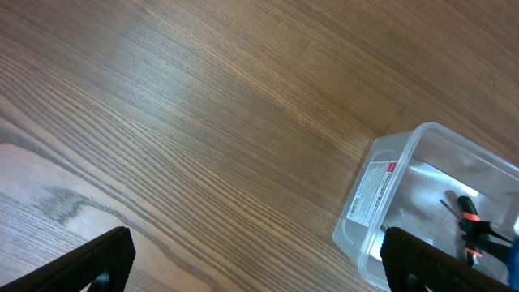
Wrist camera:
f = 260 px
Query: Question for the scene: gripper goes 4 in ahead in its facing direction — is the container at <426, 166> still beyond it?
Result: yes
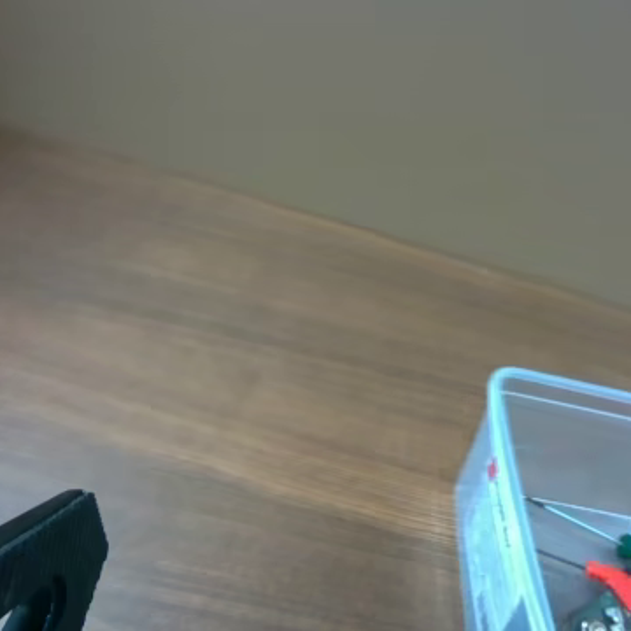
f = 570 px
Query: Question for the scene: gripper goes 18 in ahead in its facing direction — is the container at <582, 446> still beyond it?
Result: no
